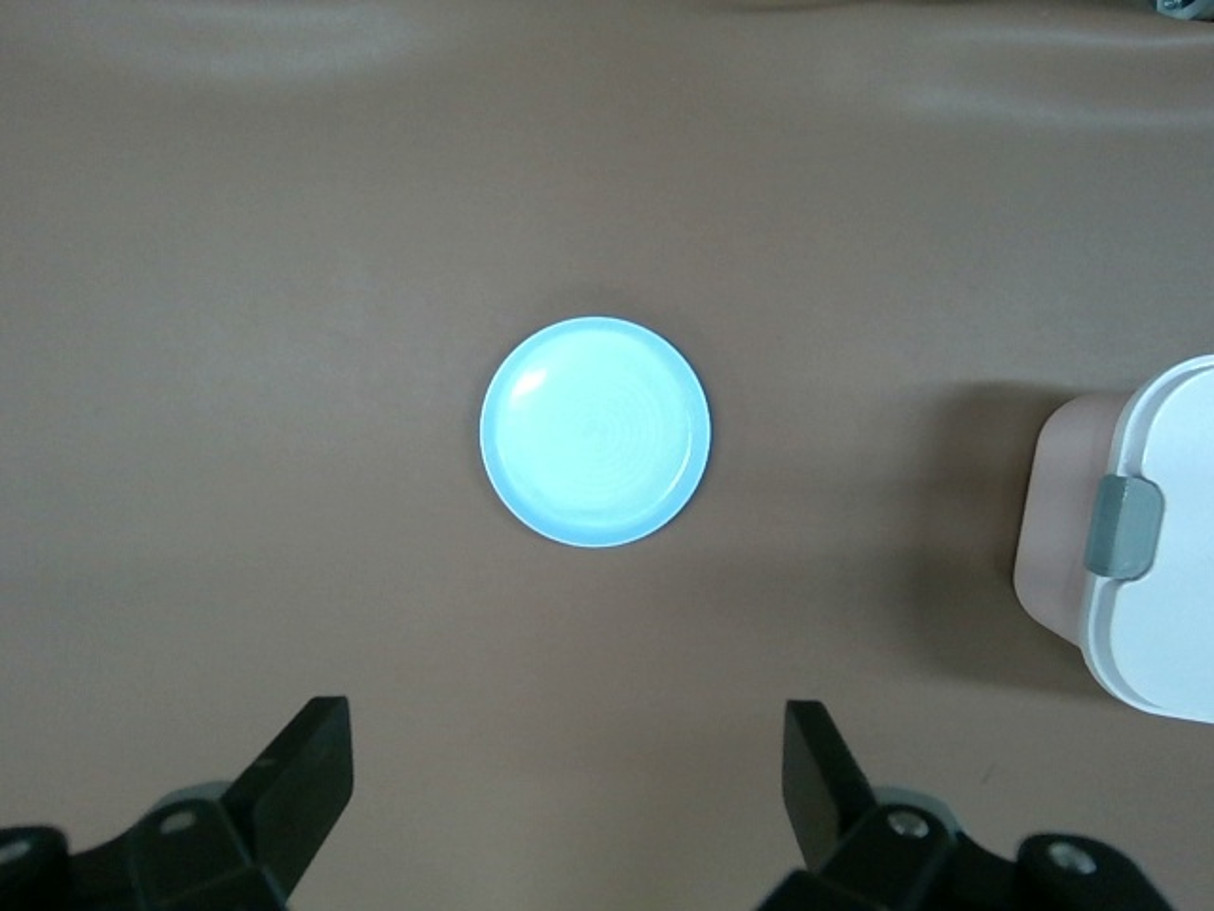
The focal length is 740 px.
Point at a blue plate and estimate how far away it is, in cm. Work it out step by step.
Pixel: (594, 431)
Edge pixels: (513, 350), (676, 513)
Size in pixels = √((676 − 513)² + (513 − 350)²) = 231 px
True size ≈ 18.7 cm
Depth = focal length × true size ÷ size in pixels = 740 × 18.7 ÷ 231 = 59.9 cm
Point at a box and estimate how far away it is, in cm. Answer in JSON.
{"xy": [1158, 551], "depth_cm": 46.3}
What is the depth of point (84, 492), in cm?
61.2
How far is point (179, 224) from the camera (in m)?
0.595
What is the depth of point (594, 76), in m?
0.588
